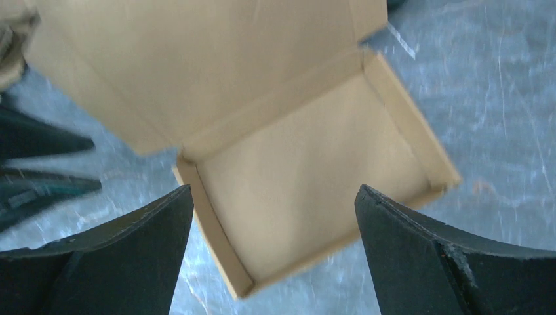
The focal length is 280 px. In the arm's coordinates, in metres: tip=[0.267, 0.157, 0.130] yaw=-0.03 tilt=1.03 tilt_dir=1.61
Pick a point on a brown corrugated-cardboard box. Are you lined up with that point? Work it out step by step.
Brown corrugated-cardboard box: at (238, 80)
Going straight down, the gripper lands at: (289, 193)
Error right in the picture ~ -0.039 m
Error up in the picture ~ 0.093 m
Picture right, in the arm's axes = (cos(yaw), sin(yaw)) = (cos(-0.03), sin(-0.03)) = (1.000, -0.030)
Picture up, in the arm's axes = (-sin(yaw), cos(yaw)) = (0.030, 1.000)
Move = error right * picture right + error up * picture up = -0.039 * (1.000, -0.030) + 0.093 * (0.030, 1.000) = (-0.036, 0.094) m
New position = tip + move = (0.267, 0.157) + (-0.036, 0.094) = (0.231, 0.251) m
Distance to move = sqrt((-0.036)**2 + 0.094**2) = 0.101 m
Lined up (within 0.02 m)? 0.101 >= 0.02, so no
